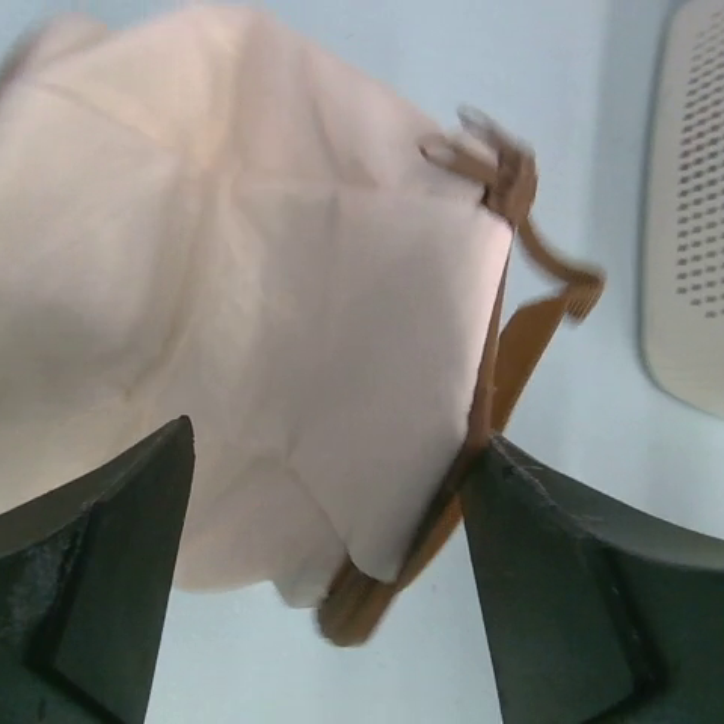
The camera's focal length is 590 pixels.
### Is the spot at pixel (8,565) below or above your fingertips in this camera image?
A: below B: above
A

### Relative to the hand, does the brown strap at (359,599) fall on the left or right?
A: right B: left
A

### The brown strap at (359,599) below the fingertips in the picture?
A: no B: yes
B

